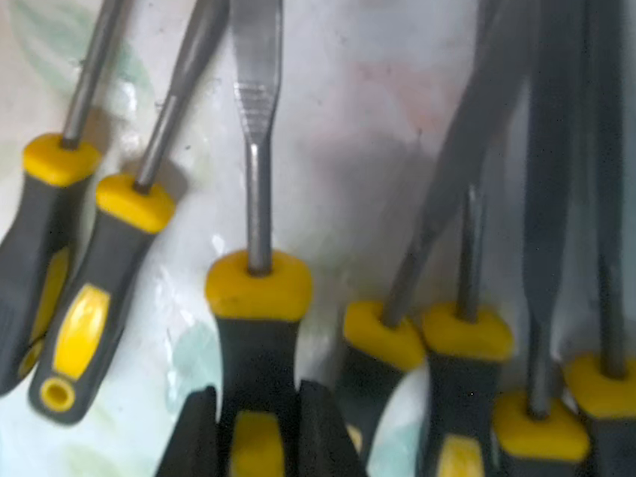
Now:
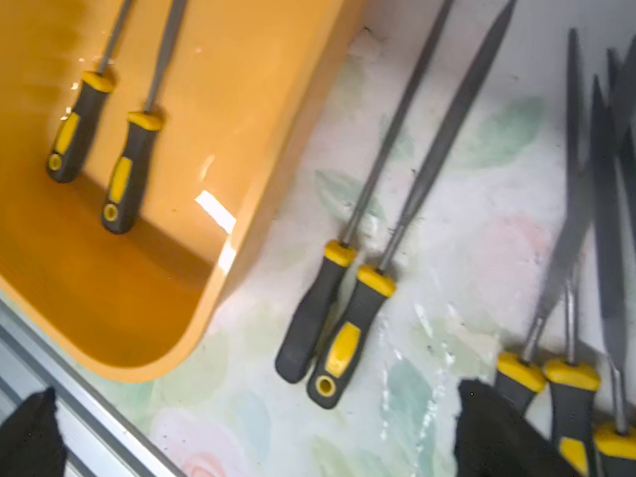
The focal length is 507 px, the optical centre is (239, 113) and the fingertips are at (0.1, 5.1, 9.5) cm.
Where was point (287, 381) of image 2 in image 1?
out of view
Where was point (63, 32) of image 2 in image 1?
out of view
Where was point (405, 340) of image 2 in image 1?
[196, 293]
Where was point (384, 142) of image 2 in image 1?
out of view
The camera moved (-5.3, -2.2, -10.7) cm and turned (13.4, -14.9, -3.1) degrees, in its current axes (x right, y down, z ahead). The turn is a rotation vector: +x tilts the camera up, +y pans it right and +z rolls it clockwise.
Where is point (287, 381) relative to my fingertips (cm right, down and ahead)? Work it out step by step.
Same point in image 1: out of view, so can't triangulate
Depth ≈ 22.0 cm
Right of the camera ≈ 2.1 cm
Down from the camera ≈ 10.8 cm
From the fingertips = (right, down, depth) - fingertips = (2.1, 10.8, 22.0) - (0.1, 5.1, 9.5) = (2.0, 5.7, 12.5) cm
Would the fingertips close on that exact spot? no
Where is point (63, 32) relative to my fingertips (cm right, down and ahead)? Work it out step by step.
Same point in image 1: out of view, so can't triangulate
Depth ≈ 27.0 cm
Right of the camera ≈ -9.4 cm
Down from the camera ≈ -4.0 cm
From the fingertips = (right, down, depth) - fingertips = (-9.4, -4.0, 27.0) - (0.1, 5.1, 9.5) = (-9.5, -9.1, 17.5) cm
Would the fingertips close on that exact spot? no
